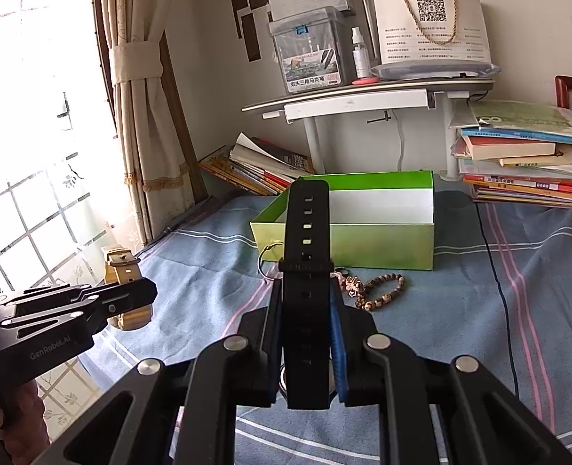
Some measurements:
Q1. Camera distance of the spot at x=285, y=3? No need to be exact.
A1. ~0.53 m

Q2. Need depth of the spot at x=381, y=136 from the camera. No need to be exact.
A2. ~0.70 m

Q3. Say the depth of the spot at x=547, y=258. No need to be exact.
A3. ~0.28 m

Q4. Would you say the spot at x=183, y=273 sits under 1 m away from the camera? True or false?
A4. true

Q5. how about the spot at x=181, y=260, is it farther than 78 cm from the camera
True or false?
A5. false

